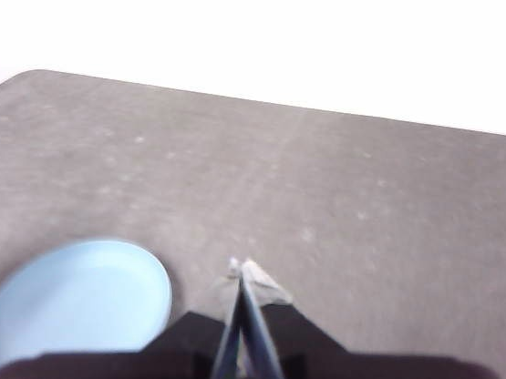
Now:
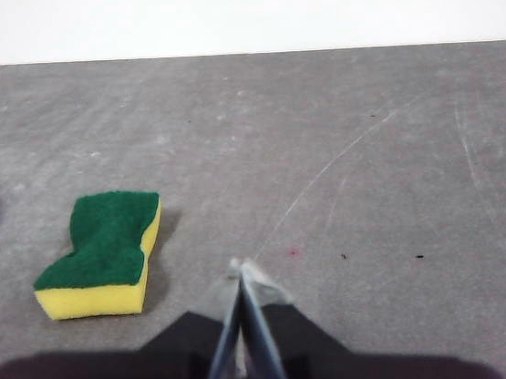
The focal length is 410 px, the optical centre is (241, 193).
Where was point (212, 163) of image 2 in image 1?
[355, 283]
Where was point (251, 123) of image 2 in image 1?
[391, 234]
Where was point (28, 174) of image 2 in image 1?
[200, 254]
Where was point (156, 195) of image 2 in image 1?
hidden
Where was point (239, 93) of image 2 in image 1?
[380, 182]
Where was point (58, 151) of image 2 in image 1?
[222, 229]
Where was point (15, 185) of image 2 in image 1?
[192, 265]
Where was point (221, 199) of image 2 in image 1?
[363, 334]
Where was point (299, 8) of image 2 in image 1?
[455, 89]
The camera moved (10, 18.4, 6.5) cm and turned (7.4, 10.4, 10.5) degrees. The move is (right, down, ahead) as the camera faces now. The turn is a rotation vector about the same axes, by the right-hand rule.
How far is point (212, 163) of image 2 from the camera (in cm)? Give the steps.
In image 1: (355, 283)
Lens distortion: small
With the camera's turn undone = (355, 283) rotated by (-7.4, -10.4, -10.5) degrees = (300, 320)
Disparity in y = 320 - 163 = 157 px
Pixels from centre = 320 - 193 = 127 px
Depth = (focal length * move down - pixels from centre * move ahead) / disparity = (410 * 18.4 - 127 * 6.5) / 157 = (7544 - 825.5) / 157 = 6718.5 / 157 = 42.8 cm
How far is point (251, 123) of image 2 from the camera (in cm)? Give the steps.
In image 1: (391, 234)
Lens distortion: small
With the camera's turn undone = (391, 234) rotated by (-7.4, -10.4, -10.5) degrees = (323, 264)
Disparity in y = 264 - 123 = 141 px
Pixels from centre = 264 - 193 = 71 px
Depth = (focal length * move down - pixels from centre * move ahead) / disparity = (410 * 18.4 - 71 * 6.5) / 141 = (7544 - 461.5) / 141 = 7082.5 / 141 = 50.2 cm
